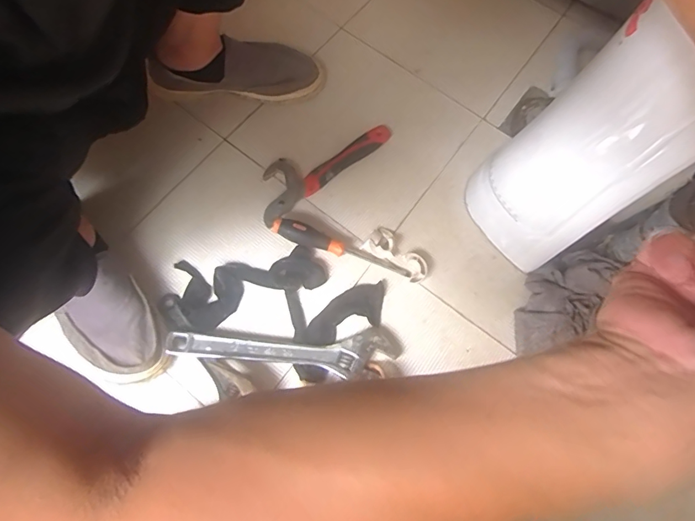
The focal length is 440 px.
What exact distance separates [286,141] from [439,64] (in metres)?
0.311

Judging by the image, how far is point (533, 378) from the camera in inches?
7.83

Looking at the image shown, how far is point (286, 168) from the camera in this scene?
0.653 m

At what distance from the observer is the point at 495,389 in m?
0.200

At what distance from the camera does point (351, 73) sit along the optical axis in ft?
2.339

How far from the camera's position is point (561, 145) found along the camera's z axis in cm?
46.3

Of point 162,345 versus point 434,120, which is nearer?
point 162,345

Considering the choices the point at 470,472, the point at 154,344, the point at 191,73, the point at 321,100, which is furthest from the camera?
the point at 321,100

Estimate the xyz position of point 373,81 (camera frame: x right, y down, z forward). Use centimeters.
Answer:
(4.4, -30.3, 71.1)

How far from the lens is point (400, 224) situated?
25.34 inches

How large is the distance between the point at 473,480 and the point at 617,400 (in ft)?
0.220

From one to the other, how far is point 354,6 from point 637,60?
56.4cm

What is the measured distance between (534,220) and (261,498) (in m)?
0.482

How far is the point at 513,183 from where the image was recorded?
556mm

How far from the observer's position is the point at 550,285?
616 millimetres

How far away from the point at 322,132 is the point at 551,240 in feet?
1.217

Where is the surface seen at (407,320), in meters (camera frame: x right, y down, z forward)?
(0.081, 0.079, 0.610)

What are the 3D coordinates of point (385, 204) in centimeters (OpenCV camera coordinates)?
(5.7, -8.6, 64.9)

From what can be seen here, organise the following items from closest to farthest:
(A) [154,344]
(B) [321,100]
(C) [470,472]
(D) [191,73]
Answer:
1. (C) [470,472]
2. (A) [154,344]
3. (D) [191,73]
4. (B) [321,100]

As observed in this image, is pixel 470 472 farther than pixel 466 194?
No

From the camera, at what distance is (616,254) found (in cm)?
56.1

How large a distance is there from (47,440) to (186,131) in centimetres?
58.2

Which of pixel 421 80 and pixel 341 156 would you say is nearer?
pixel 341 156
